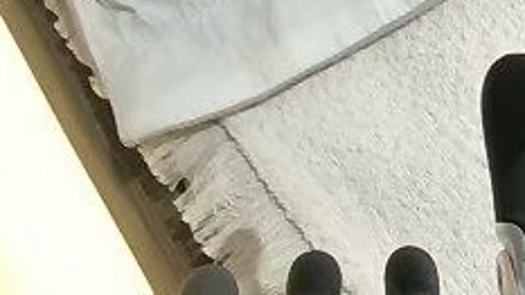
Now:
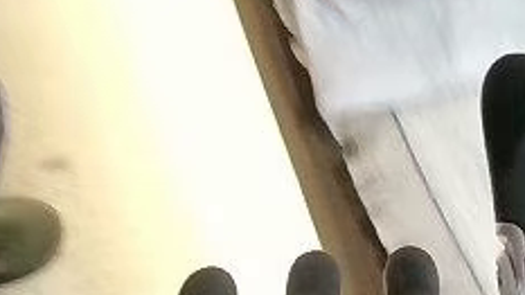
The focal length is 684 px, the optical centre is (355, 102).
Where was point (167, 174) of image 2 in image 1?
out of view
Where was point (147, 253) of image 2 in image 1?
out of view
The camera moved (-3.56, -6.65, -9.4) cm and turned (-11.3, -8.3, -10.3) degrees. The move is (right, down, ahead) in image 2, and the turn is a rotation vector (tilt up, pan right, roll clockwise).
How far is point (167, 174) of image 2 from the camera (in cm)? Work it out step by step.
In image 1: out of view, so can't triangulate
Depth: about 59.2 cm
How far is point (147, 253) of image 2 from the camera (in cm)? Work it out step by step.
In image 1: out of view, so can't triangulate
Depth: about 57.4 cm
